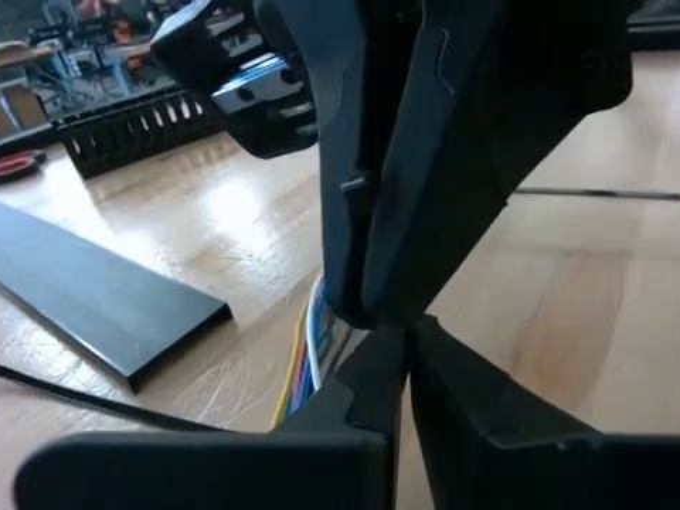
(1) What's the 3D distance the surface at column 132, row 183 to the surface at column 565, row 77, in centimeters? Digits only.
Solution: 36.3
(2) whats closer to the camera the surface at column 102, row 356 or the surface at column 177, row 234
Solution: surface at column 102, row 356
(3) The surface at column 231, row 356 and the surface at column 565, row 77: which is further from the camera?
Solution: surface at column 231, row 356
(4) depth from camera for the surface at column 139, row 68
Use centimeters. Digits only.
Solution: 356.4
